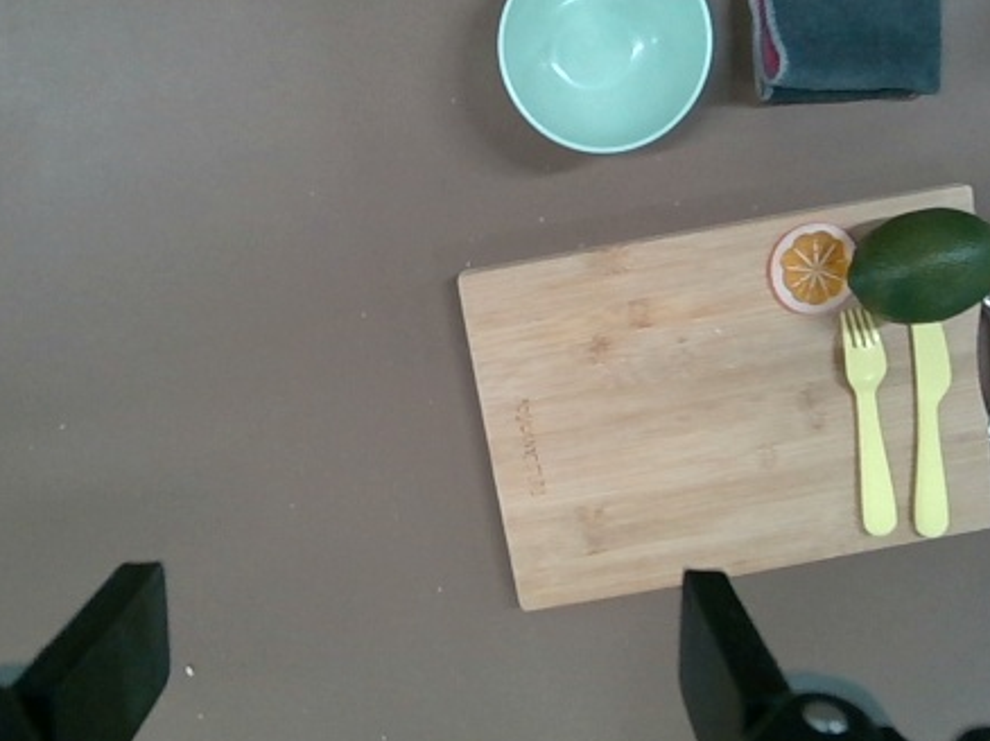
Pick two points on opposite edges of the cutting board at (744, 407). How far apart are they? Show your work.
Actual size ≈ 23.6 cm
Opposite edges: (712, 229), (773, 567)
Size in the image = √((773 − 712)² + (567 − 229)²) = 343 px
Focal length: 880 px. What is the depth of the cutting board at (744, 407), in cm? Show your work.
Distance = focal length × actual size ÷ size in the image = 880 × 23.6 ÷ 343 = 60.5 cm
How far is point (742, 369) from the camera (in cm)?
56.4
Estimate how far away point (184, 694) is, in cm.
61.5
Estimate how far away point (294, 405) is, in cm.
57.8
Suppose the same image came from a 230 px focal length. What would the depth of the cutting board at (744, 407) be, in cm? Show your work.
Distance = focal length × actual size ÷ size in the image = 230 × 23.6 ÷ 343 = 15.8 cm
